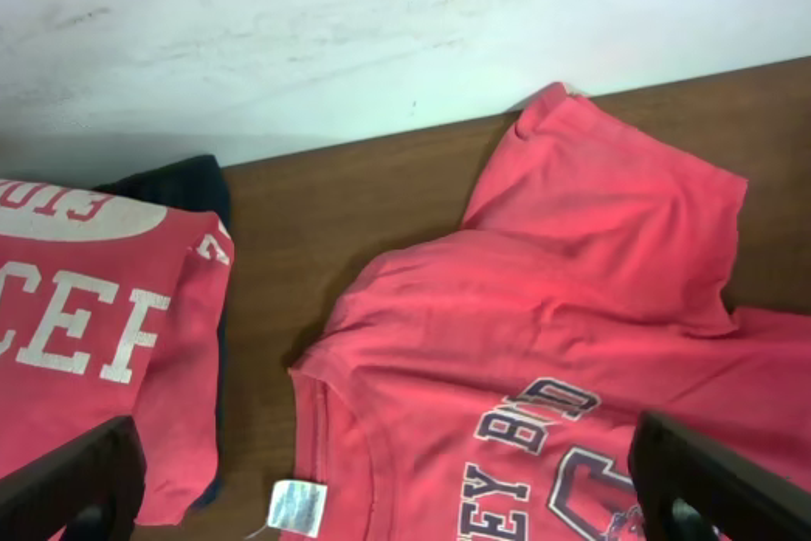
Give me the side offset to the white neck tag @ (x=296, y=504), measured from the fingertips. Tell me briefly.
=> From here, 0.064 m left.
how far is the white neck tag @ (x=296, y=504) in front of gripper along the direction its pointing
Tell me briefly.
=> 0.164 m in the pointing direction.
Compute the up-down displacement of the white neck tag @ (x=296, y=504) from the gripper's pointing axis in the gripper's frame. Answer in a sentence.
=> Moving 0.226 m down aligns it.
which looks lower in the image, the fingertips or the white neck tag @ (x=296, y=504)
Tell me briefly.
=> The white neck tag @ (x=296, y=504) is lower in the image.
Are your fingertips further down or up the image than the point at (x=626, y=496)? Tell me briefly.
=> The fingertips are further up in the image.
